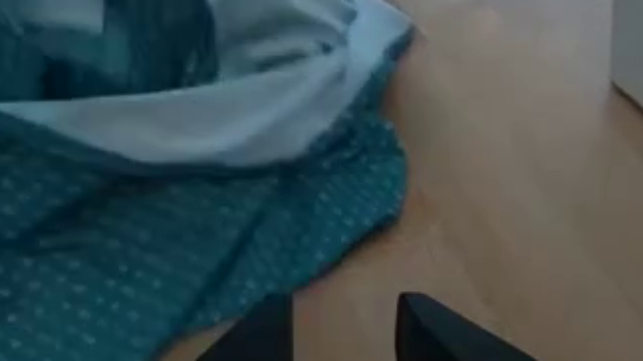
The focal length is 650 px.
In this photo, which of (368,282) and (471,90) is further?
(471,90)

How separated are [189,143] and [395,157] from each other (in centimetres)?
9.1

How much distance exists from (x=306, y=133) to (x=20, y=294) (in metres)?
0.142

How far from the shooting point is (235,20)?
30.4 cm

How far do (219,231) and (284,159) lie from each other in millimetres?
44

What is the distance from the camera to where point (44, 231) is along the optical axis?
0.269m

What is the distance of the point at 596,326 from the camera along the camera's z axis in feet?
0.710

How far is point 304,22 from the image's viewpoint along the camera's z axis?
1.031 ft

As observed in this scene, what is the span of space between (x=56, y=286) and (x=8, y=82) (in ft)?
0.290

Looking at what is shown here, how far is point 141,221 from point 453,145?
0.472 ft

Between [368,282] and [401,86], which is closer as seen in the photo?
[368,282]

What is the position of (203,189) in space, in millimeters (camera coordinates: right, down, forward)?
(-52, 4, 277)

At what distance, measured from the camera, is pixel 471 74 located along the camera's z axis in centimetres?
33.9

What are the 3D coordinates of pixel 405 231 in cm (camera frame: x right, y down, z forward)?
(3.4, 2.1, 26.6)

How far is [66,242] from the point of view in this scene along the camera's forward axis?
10.57 inches

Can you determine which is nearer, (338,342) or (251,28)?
(338,342)

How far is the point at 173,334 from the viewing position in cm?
24.4

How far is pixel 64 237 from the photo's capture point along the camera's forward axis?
269mm

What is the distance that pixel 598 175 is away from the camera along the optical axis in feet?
0.877

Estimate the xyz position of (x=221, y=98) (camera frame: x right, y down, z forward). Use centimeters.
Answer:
(-4.4, -3.6, 28.0)

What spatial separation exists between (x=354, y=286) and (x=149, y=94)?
0.118m
